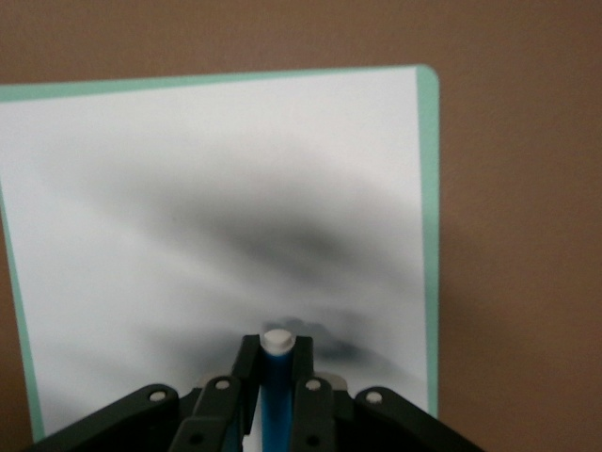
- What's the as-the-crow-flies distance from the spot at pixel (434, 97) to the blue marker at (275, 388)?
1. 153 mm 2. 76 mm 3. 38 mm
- 1. 153 mm
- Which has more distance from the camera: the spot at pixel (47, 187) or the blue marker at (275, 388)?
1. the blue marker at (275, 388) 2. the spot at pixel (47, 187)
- 2. the spot at pixel (47, 187)
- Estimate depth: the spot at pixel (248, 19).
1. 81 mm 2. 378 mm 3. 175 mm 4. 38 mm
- 3. 175 mm
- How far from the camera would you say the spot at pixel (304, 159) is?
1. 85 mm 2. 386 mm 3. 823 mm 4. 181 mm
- 4. 181 mm
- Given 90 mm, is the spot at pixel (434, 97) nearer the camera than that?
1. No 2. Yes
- 1. No
